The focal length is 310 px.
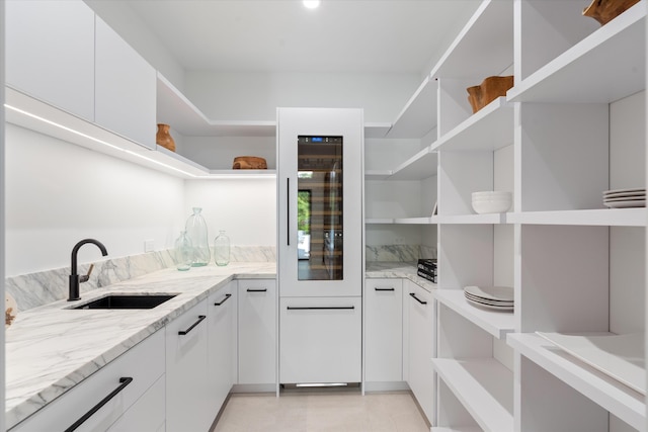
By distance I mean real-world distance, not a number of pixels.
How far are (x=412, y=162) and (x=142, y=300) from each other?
72.4 inches

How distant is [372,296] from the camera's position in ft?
7.82

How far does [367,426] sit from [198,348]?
120cm

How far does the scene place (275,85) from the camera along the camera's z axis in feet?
9.73

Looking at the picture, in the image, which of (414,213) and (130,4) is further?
(414,213)

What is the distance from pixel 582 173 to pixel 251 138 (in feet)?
8.44

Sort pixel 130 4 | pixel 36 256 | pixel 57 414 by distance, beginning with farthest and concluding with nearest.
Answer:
pixel 130 4 → pixel 36 256 → pixel 57 414

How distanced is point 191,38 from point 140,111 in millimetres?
1214

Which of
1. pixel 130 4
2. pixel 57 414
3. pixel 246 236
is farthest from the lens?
pixel 246 236

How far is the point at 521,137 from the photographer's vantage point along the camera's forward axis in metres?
0.98

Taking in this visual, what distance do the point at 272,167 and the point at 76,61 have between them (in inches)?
73.5

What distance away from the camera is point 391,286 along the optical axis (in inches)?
93.4

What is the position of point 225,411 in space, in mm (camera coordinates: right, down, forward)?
(-684, 1355, 2184)

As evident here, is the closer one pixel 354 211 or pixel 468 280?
pixel 468 280

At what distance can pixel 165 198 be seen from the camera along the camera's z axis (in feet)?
8.46

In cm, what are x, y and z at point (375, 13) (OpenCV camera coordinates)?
(35, -140, 218)

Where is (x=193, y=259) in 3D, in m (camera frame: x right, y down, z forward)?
(-1.09, 0.37, 2.64)

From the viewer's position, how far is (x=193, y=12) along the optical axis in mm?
2148

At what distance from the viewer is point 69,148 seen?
162 cm

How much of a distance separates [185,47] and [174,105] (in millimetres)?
723

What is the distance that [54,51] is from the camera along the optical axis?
108cm

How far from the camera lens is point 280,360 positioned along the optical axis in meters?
2.37
